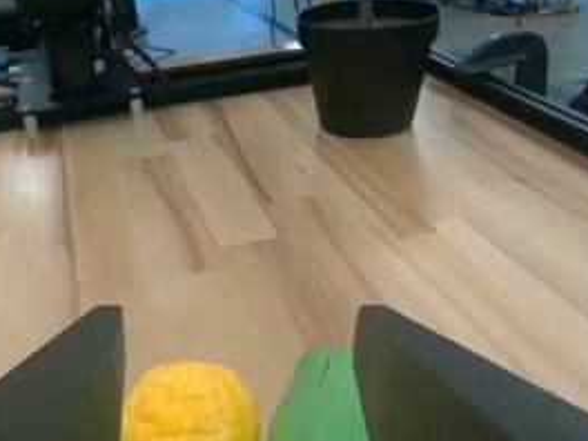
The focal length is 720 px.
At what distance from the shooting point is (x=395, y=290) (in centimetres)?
42.4

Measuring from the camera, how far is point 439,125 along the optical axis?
25.66 inches

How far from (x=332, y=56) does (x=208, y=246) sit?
0.208 metres

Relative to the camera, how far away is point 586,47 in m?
3.695

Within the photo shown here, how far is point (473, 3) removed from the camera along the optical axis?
486.6 cm

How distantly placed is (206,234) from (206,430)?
0.287m

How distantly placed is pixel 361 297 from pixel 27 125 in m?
0.420

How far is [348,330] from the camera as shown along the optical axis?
0.389 meters

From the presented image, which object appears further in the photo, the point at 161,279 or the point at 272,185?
the point at 272,185

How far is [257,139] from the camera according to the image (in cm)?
64.3

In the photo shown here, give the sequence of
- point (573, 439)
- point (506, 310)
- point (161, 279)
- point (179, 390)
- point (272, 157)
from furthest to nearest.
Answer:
point (272, 157) → point (161, 279) → point (506, 310) → point (179, 390) → point (573, 439)

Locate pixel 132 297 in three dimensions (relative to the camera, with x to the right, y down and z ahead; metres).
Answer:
(-0.097, 0.046, 0.421)

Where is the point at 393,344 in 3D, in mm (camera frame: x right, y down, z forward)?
(12, 16, 94)

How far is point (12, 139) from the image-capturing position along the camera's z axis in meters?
0.669

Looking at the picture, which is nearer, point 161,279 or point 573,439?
point 573,439

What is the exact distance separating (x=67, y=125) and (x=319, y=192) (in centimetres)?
29.6

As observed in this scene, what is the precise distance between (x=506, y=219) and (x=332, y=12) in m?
0.268

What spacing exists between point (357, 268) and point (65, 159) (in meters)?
0.304

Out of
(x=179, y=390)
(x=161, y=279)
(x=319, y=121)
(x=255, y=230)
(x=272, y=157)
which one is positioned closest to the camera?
(x=179, y=390)

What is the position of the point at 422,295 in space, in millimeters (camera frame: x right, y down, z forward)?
(69, 41, 419)

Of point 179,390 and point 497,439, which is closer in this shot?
point 497,439

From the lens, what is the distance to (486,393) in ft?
0.263

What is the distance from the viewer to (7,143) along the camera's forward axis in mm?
657
